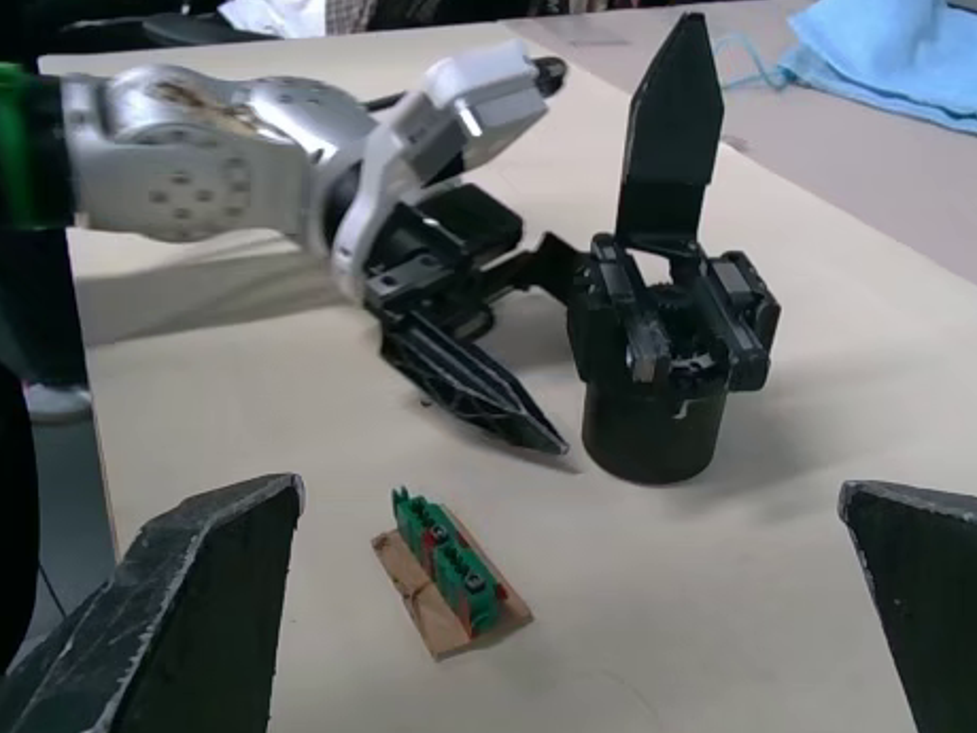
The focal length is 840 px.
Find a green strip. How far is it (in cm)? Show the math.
Location: (1, 81)
Edges: (0, 65), (14, 226)
Size in pixels = sqrt((14 - 0)**2 + (226 - 65)**2) = 162 px
Actual size ~ 5.4 cm
Distance from the camera = focal length * actual size / size in pixels = 840 * 5.4 / 162 = 28.0 cm
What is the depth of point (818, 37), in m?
0.66
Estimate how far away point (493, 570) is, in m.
0.24
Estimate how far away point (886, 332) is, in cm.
35.0
